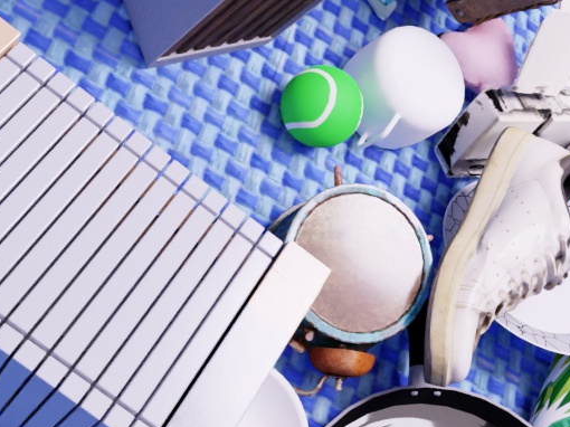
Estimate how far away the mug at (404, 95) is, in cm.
86.1
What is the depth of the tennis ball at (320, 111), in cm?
81.0
